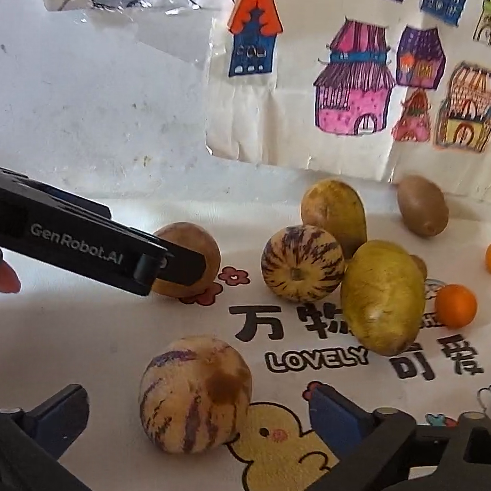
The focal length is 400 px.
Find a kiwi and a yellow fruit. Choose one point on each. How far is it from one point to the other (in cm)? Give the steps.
Kiwi: at (424, 209), depth ≈ 33.2 cm
Yellow fruit: at (302, 262), depth ≈ 23.3 cm
Difference across the image ≈ 16.5 cm
Depth difference = 33.2 - 23.3 = 9.9 cm
Total distance = √(difference across the image² + depth difference²) = √(16.5² + 9.9²) = 19.2 cm
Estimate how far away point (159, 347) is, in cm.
22.3
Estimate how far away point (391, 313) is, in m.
0.202
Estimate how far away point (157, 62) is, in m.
0.288
